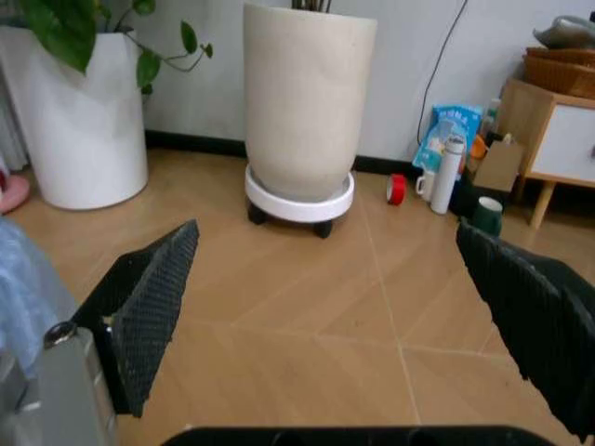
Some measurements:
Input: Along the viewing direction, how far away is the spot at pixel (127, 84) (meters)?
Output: 0.977 m
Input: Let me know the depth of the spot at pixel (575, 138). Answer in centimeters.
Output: 106.7 cm
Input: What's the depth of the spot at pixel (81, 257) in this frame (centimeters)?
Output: 84.9 cm
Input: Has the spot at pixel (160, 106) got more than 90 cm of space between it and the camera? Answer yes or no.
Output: Yes
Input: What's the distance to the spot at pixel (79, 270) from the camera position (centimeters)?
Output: 80.8 cm
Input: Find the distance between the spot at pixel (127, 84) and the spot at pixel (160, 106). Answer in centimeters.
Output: 43.9 cm
